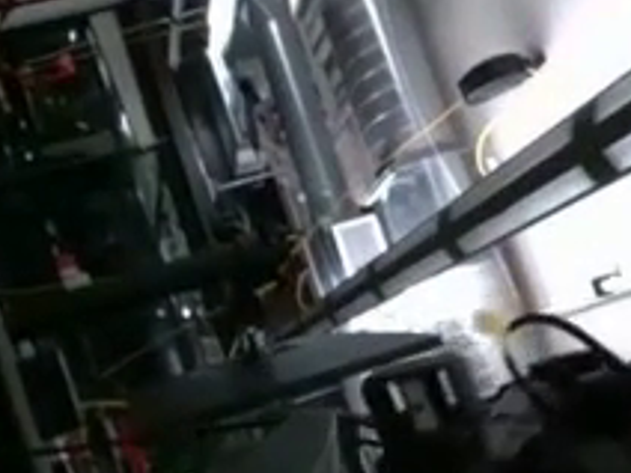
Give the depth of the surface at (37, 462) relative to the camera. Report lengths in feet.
4.0

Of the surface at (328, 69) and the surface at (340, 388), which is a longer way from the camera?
surface at (328, 69)

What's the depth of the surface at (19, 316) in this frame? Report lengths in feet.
4.3

